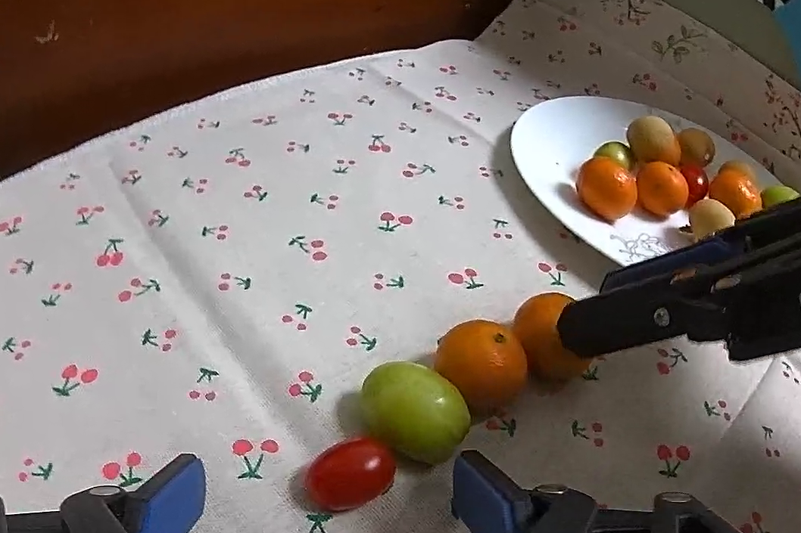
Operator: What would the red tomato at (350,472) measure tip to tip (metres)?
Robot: 0.027
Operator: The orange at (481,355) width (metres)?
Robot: 0.031
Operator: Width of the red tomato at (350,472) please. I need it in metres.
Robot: 0.019
